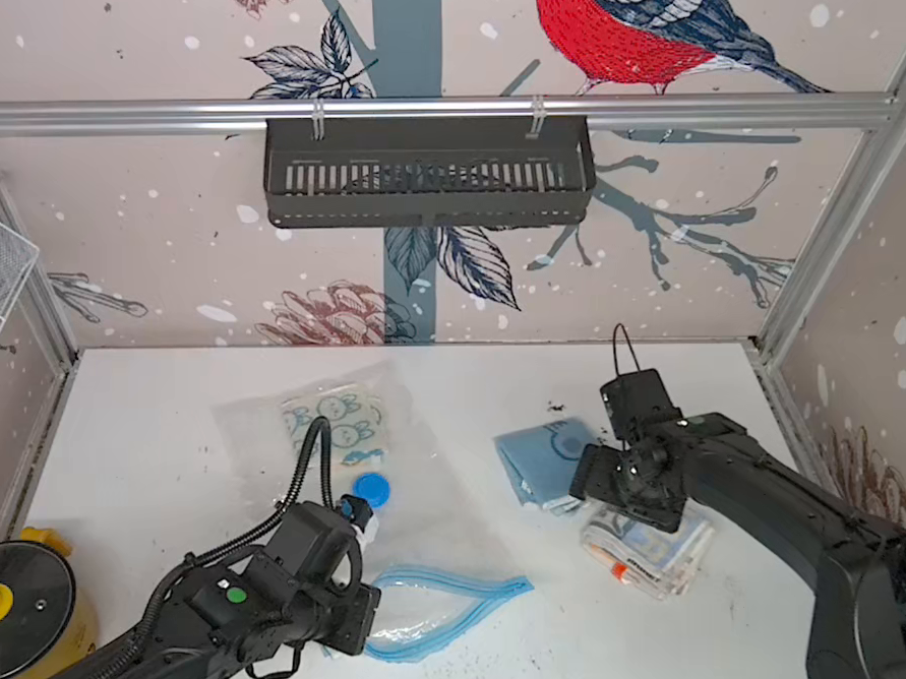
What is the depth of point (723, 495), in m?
0.63
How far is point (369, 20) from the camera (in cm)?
88.9
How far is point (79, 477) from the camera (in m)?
1.08
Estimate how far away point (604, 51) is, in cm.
92.0
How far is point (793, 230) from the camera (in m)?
1.10
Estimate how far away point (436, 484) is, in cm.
105.5
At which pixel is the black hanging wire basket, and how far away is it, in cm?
(319, 172), 95.4 cm
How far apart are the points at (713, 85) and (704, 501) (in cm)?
59.3
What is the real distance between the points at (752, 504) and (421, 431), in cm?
56.9
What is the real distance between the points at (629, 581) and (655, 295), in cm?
49.7
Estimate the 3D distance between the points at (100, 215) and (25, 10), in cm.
28.8
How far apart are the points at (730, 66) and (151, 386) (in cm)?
94.3
